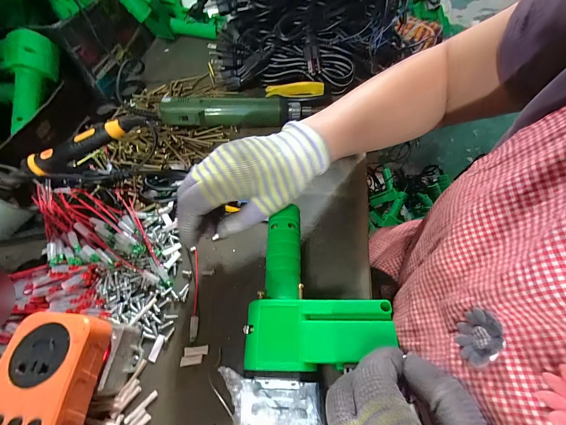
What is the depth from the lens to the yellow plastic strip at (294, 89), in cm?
43.8
